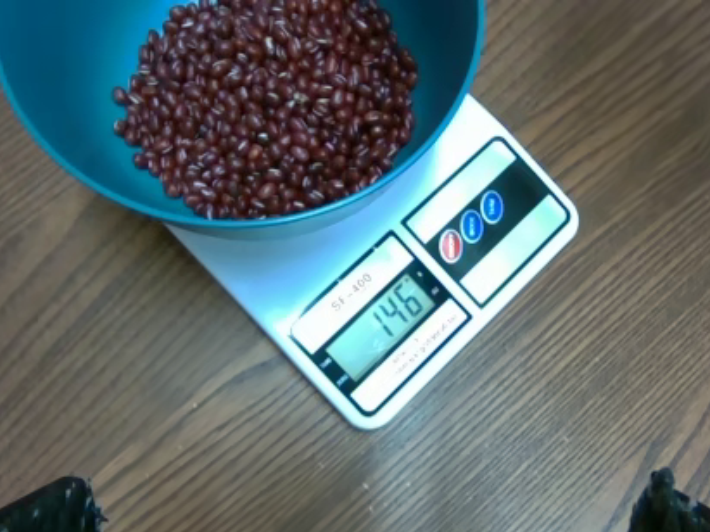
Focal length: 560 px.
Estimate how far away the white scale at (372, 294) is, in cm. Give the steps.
Actual size ≈ 15.3 cm
Edges: (270, 335), (499, 123)
Size in the image = √((499 − 270)² + (335 − 123)²) = 312 px
Depth = focal length × actual size ÷ size in the image = 560 × 15.3 ÷ 312 = 27.5 cm
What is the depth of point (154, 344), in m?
0.267
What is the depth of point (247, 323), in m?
0.272
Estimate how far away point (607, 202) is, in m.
0.297
